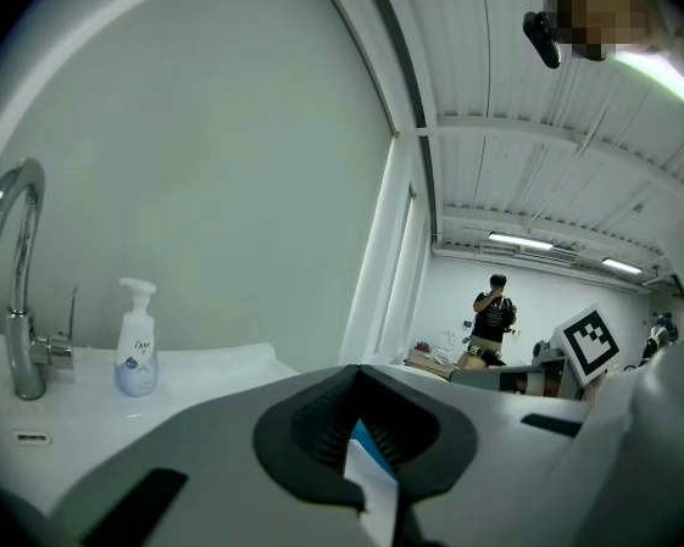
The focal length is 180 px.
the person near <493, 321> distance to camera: 175.0 centimeters.
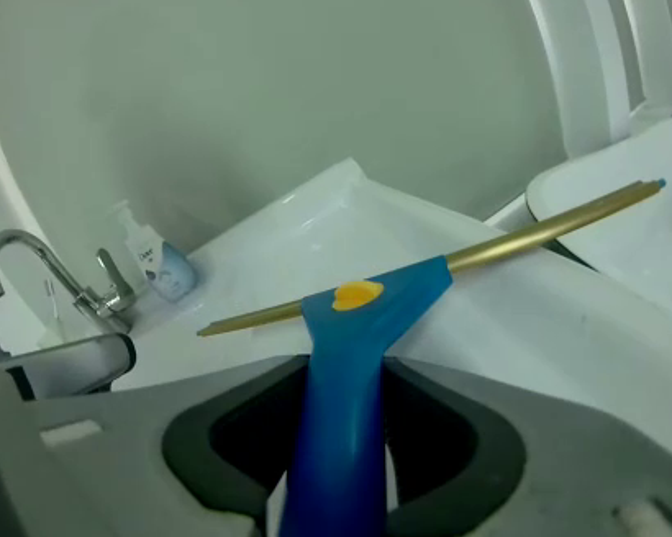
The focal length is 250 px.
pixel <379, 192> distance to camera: 30.7 centimeters.
